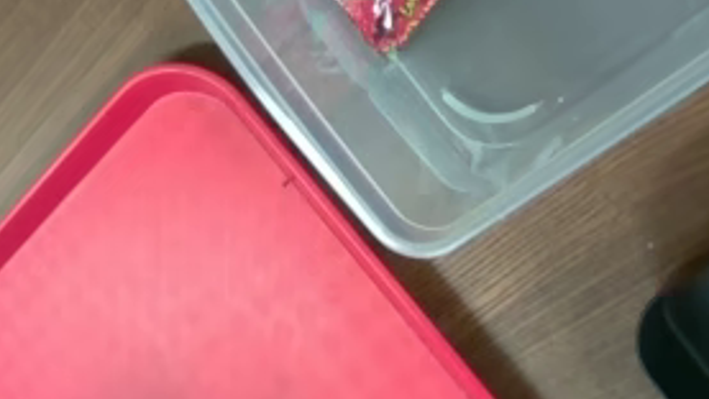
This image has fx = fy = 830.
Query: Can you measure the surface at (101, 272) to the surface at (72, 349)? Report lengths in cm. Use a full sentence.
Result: From the surface at (101, 272) to the surface at (72, 349) it is 5.3 centimeters.
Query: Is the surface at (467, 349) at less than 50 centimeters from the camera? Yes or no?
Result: Yes.
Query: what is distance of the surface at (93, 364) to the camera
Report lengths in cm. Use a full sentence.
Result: From the look of it, the surface at (93, 364) is 45.5 centimeters from the camera.
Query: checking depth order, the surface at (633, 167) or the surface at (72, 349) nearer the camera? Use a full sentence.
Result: Depth-wise, of the surface at (633, 167) and the surface at (72, 349), the nearer is the surface at (633, 167).
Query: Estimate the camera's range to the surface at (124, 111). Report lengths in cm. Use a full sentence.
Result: The distance between the lens and the surface at (124, 111) is 40.4 centimeters.
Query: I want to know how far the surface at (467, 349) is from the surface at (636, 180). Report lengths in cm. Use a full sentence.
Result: As the crow flies, the surface at (467, 349) to the surface at (636, 180) is 10.6 centimeters.
